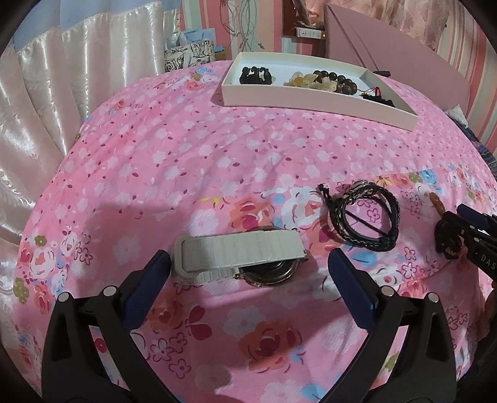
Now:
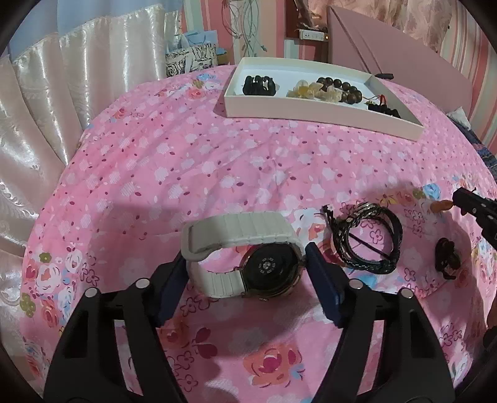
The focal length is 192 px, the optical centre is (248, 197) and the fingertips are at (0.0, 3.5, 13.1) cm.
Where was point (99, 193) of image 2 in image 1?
[97, 177]
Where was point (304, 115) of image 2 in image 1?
[300, 103]
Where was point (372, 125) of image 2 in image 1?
[367, 114]
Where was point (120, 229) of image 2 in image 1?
[117, 208]
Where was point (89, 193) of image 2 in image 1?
[87, 178]
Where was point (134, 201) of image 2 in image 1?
[132, 181]
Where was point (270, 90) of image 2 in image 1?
[266, 81]
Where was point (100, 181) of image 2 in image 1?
[98, 166]
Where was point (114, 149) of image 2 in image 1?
[113, 136]
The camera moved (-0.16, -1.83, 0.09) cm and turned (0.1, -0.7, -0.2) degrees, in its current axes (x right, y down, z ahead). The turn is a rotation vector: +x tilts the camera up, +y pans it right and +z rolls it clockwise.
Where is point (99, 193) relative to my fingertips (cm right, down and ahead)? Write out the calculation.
Match in image 1: (97, 177)
Lens distortion: too large to triangulate
Depth ~ 16.4 cm
Right of the camera ~ -16.4 cm
Down from the camera ~ -0.5 cm
Offset = (right, down, depth) - fingertips = (-16.4, -0.5, 16.4) - (0.0, 3.5, 13.1) = (-16.4, -4.0, 3.3) cm
Between the fingers? no
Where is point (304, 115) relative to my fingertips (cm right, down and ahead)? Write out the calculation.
Match in image 1: (300, 103)
Lens distortion: too large to triangulate
Depth ~ 23.5 cm
Right of the camera ~ 7.6 cm
Down from the camera ~ -11.1 cm
Offset = (right, down, depth) - fingertips = (7.6, -11.1, 23.5) - (0.0, 3.5, 13.1) = (7.6, -14.6, 10.4) cm
Between the fingers? no
